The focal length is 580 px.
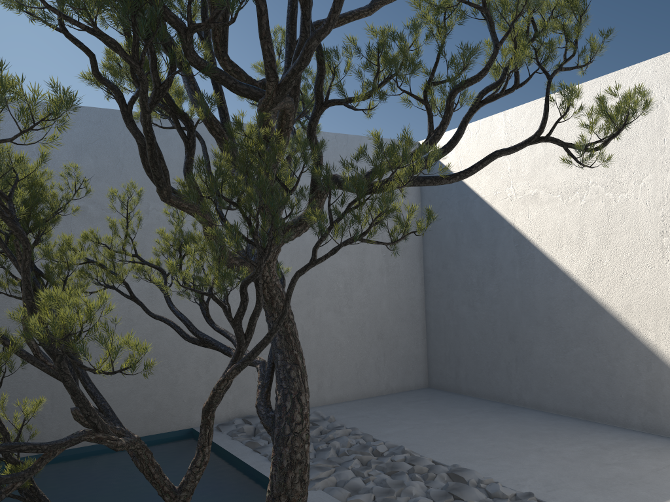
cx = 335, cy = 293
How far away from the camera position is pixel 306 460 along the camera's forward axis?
229 centimetres

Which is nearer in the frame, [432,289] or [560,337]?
[560,337]

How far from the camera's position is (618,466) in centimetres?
365

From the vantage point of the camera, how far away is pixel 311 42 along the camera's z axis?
4.47 feet

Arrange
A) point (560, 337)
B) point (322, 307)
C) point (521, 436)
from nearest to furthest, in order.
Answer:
point (521, 436)
point (560, 337)
point (322, 307)

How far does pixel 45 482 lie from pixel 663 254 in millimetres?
4648

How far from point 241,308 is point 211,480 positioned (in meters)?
2.41

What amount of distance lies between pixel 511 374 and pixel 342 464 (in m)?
2.28

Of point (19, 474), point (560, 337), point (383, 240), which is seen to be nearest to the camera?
point (19, 474)

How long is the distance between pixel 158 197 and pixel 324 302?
1.89m

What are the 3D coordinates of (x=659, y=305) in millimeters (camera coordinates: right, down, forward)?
(2369, 92, 4229)

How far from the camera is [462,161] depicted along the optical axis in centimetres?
588

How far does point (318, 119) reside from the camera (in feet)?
6.41

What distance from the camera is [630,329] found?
443cm

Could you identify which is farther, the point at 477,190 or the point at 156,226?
the point at 477,190

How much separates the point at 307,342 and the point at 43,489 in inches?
104

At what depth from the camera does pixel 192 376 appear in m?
5.13

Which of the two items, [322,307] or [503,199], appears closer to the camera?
[503,199]

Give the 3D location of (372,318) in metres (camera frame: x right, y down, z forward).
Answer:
(0.40, 0.27, 6.13)

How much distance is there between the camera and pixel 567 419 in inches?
191

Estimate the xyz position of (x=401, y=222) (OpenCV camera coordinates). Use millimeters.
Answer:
(202, -215, 1763)

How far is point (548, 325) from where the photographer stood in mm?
5072

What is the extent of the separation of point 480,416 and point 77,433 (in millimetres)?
4044
